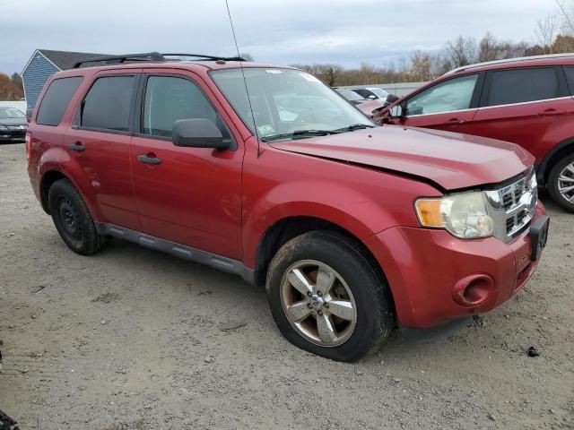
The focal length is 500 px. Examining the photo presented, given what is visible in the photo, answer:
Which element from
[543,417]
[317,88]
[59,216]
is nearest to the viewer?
[543,417]

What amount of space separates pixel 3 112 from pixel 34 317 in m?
18.6

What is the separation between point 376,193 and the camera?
2.63m

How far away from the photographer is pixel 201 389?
9.28 feet

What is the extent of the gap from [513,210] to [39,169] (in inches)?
173

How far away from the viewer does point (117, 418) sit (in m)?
2.61

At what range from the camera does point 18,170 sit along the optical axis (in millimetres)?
11594

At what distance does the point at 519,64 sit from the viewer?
238 inches

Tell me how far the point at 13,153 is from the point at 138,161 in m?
13.2

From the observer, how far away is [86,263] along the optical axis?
4.90 m

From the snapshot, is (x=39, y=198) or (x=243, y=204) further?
(x=39, y=198)

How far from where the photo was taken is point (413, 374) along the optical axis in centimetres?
292

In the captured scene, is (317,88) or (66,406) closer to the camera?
(66,406)

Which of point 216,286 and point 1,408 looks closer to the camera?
point 1,408

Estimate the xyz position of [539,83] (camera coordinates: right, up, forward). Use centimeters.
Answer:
(301, 156, 590)

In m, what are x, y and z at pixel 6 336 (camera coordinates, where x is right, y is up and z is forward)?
(-2.01, -0.87, 3.55)

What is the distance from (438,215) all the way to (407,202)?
6.5 inches

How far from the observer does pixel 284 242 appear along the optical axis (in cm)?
331

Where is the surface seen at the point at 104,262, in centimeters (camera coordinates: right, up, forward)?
(-181, -47, 492)

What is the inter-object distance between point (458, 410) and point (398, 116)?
473 cm

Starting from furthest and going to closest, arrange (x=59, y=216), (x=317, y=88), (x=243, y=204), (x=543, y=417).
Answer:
(x=59, y=216) → (x=317, y=88) → (x=243, y=204) → (x=543, y=417)

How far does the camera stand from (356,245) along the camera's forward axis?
2.81 metres

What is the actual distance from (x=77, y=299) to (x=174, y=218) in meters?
1.18
